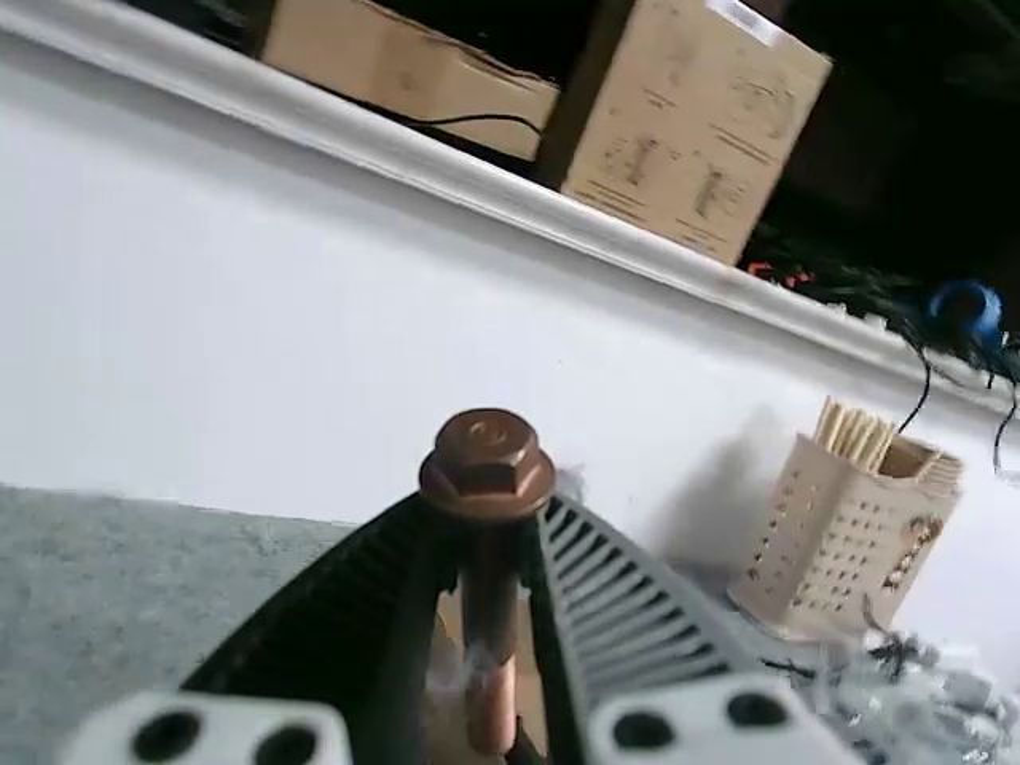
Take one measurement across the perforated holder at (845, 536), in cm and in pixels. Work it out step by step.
Physical size: about 13.8 cm
Opposite edges: (772, 504), (917, 571)
Size in pixels = sqrt((917 - 772)^2 + (571 - 504)^2) = 160 px
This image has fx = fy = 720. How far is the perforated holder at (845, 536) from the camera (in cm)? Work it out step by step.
Distance from the camera = focal length * physical size / size in pixels = 720 * 13.8 / 160 = 62.1 cm
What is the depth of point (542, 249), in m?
0.512
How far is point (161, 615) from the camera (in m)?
0.356
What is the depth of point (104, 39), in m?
0.353
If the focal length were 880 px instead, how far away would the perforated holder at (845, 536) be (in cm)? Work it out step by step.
Distance from the camera = focal length * physical size / size in pixels = 880 * 13.8 / 160 = 75.9 cm
